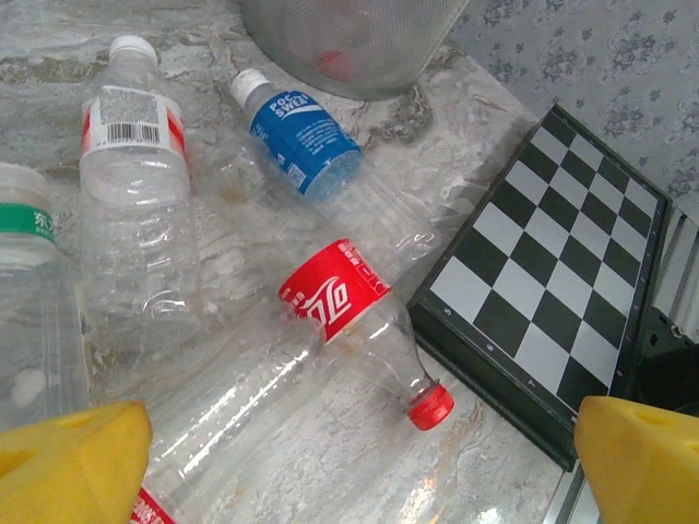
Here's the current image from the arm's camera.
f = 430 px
estimated depth of the spot at pixel (374, 76)	41.7cm
farther object (the spot at pixel (24, 495) | the spot at pixel (220, 407))	The spot at pixel (220, 407)
point-to-point distance the spot at pixel (374, 76)–the spot at pixel (530, 371)	30.2cm
distance the spot at pixel (419, 243) to the spot at pixel (477, 207)	11.0cm
